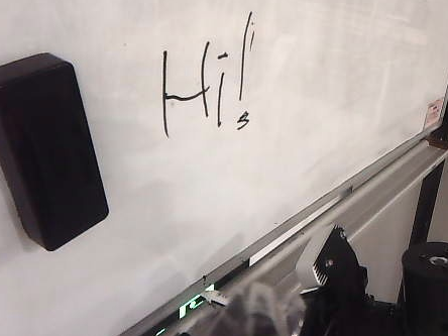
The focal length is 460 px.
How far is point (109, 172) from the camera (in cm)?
36.1
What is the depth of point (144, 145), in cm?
38.1
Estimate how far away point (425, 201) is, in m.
1.27
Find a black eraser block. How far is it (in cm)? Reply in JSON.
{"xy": [40, 147], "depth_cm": 27.9}
